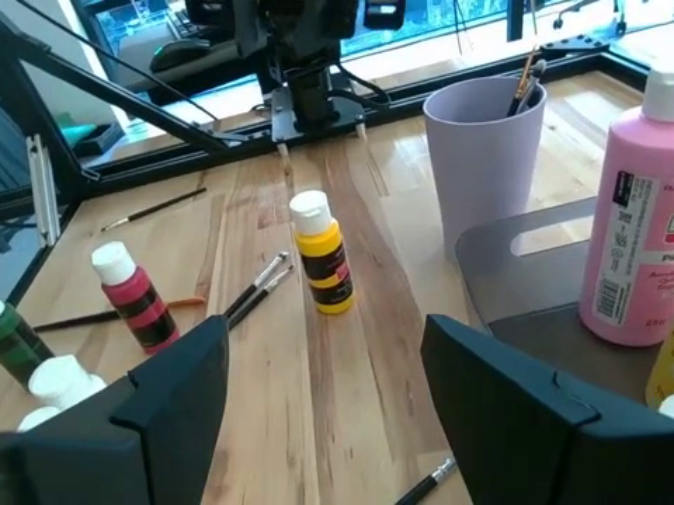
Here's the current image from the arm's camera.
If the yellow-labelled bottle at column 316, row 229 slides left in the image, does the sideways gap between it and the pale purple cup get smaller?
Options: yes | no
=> no
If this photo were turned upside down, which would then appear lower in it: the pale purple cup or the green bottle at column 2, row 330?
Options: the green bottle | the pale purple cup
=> the pale purple cup
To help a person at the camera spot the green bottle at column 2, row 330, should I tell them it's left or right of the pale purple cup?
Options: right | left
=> left
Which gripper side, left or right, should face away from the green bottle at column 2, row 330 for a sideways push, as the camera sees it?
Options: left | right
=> right
